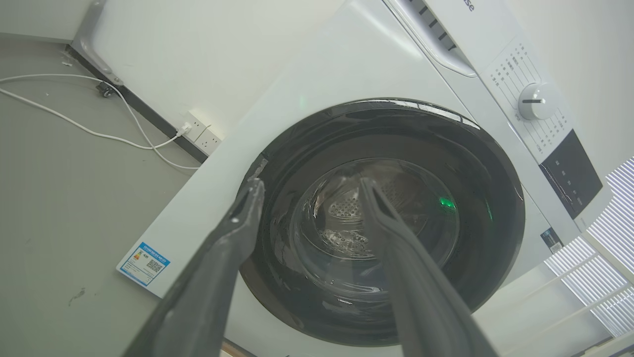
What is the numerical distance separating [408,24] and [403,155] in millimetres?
185

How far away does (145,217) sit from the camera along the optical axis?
0.690 metres

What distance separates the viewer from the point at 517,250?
403mm

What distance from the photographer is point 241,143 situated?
405 millimetres

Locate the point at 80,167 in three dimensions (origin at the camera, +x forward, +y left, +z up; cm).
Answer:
(64.8, 65.3, 0.5)

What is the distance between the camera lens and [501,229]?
395mm

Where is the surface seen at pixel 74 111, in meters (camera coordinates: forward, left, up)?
(0.755, 0.787, 0.188)

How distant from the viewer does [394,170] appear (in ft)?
1.396

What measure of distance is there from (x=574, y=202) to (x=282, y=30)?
92.8 cm

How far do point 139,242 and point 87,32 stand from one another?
94.9cm

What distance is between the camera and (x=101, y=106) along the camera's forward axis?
33.81 inches

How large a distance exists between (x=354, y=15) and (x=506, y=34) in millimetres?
221

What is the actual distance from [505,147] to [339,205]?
0.982ft

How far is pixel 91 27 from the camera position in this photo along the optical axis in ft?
2.940

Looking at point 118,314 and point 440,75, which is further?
point 118,314

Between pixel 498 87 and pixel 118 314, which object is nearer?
pixel 498 87

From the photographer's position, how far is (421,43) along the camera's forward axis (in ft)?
1.088

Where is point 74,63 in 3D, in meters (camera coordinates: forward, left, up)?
(0.895, 0.939, 0.414)

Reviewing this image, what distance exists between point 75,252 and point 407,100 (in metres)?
0.733

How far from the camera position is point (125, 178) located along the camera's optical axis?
0.733 meters
